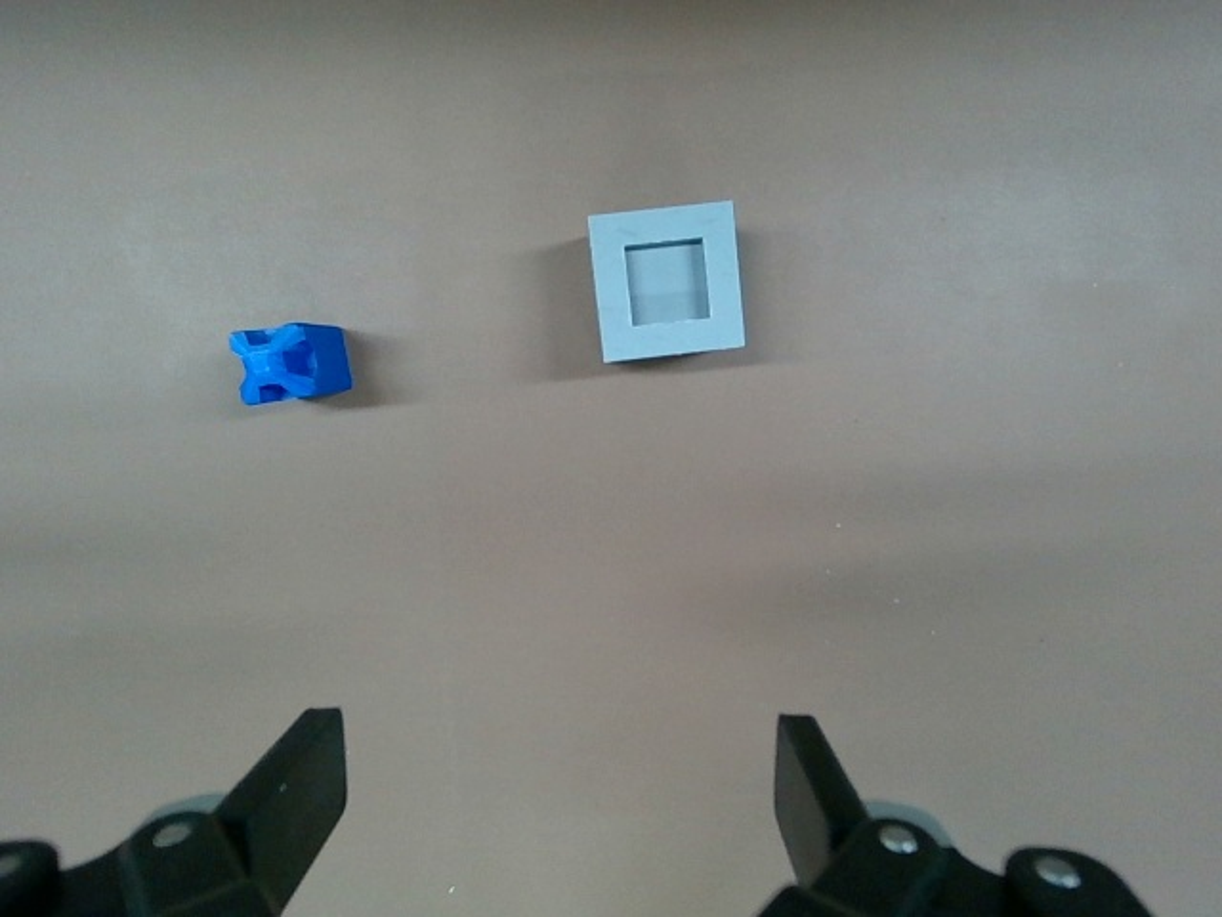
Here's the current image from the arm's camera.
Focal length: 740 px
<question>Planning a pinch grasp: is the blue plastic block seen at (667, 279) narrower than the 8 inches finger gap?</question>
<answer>yes</answer>
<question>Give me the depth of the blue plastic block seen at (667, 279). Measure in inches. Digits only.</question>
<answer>18.4</answer>
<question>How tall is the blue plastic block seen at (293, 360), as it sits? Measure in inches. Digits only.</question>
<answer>3.3</answer>
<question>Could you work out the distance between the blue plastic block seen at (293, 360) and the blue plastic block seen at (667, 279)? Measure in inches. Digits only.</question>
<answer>9.4</answer>
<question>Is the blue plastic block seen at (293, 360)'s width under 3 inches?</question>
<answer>yes</answer>
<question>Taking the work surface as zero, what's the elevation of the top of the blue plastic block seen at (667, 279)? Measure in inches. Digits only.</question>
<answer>3.1</answer>
